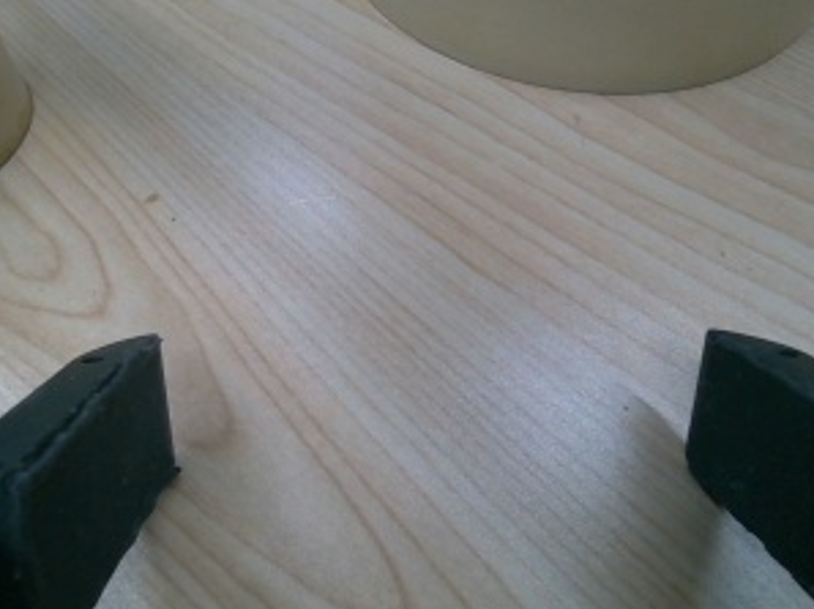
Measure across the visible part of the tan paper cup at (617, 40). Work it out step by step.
Actual span ≈ 9.0 cm
Endpoints: (419, 40), (793, 40)
Span in pixels = 793 - 419 = 374 px
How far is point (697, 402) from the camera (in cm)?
8.6
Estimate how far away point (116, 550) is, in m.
0.07
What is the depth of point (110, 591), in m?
0.09
